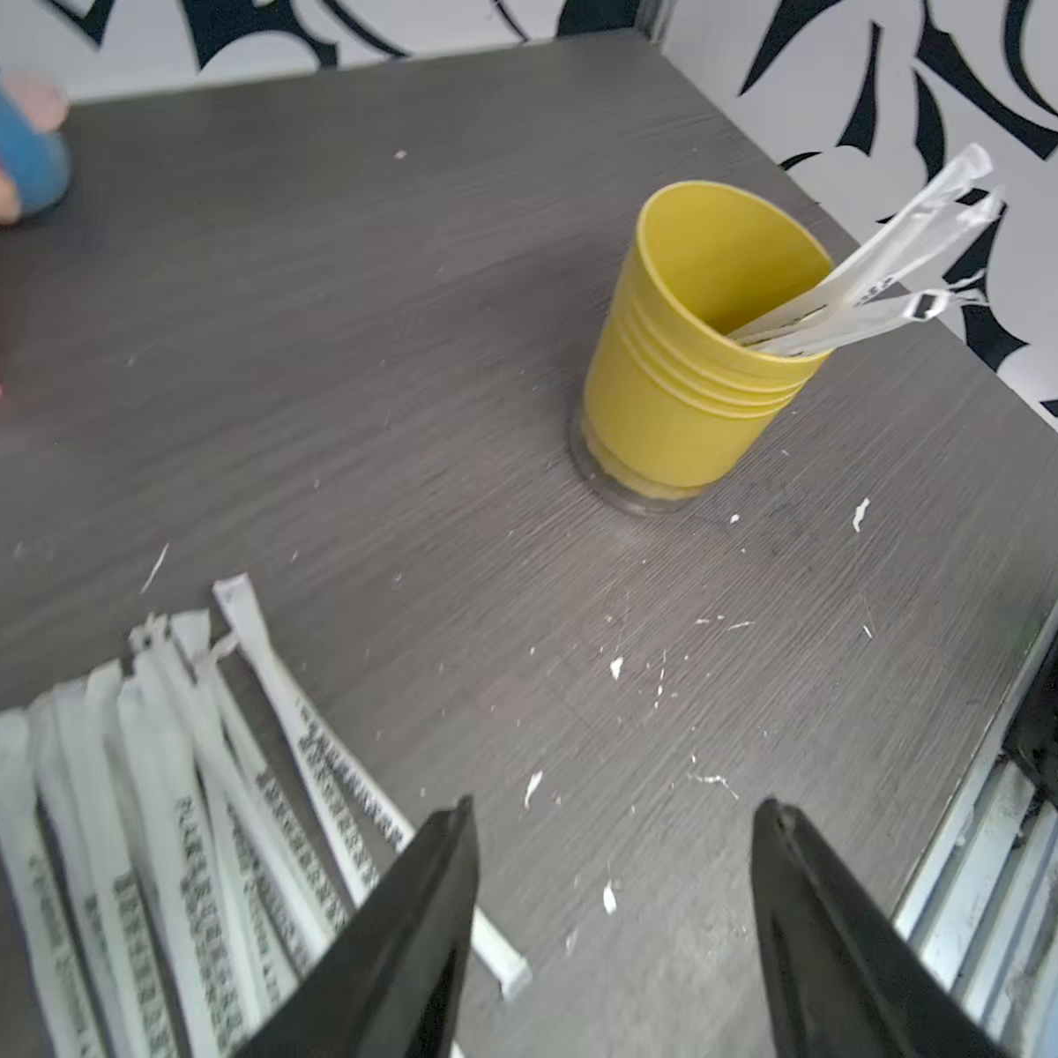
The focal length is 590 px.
Query: In this picture, how far from the camera is the yellow cup?
A. 0.047 meters B. 0.086 meters C. 0.288 meters D. 0.157 meters
Result: C
Query: Does the width of the yellow cup exceed 0.2 meters?
A. No B. Yes
Result: A
